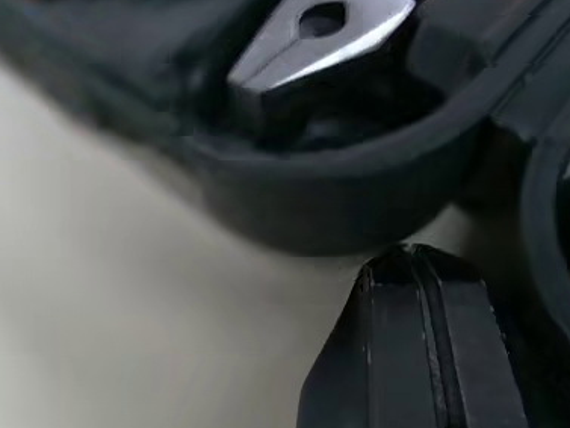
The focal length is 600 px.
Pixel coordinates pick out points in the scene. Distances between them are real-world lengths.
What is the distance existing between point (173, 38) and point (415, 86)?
3.4cm

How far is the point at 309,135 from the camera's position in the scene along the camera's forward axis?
0.087 metres

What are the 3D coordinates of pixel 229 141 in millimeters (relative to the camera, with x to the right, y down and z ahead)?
(-7, -9, 79)

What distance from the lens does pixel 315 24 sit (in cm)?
8.7

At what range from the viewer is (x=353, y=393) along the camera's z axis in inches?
2.38

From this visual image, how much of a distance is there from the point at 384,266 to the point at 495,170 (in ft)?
0.063

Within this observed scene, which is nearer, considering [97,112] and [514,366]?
[514,366]

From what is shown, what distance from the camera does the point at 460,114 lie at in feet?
0.229

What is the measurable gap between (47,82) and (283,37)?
37 mm

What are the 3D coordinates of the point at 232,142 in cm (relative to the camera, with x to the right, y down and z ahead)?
(-0.7, -0.9, 7.7)

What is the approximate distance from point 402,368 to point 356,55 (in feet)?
0.141

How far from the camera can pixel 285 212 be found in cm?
7.4

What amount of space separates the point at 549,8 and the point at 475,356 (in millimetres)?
51

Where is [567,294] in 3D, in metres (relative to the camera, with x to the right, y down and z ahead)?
(0.030, 0.008, 0.059)

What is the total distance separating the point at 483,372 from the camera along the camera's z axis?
59mm

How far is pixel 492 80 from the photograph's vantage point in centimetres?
7.3

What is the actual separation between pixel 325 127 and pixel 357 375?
3.9 cm

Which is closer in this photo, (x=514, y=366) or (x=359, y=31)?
(x=514, y=366)

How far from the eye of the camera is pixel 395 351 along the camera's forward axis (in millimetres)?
63

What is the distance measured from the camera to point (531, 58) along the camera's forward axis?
2.94 inches

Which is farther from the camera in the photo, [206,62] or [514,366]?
[206,62]
